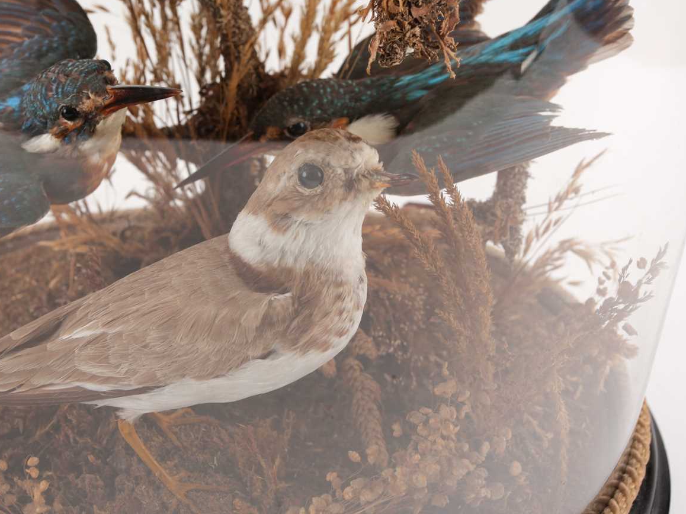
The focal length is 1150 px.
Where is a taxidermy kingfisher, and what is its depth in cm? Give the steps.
Pixel: (464, 102)
Opposite edges: (180, 184), (631, 38)
Span in the image = sqrt((631 - 180)**2 + (184 - 38)**2) = 474 px
Actual span ~ 15.0 cm
Depth = focal length * actual span / span in the image = 1150 * 15.0 / 474 = 36.4 cm
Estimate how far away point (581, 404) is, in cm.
42.6
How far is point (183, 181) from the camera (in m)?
0.379
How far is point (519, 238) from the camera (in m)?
0.391
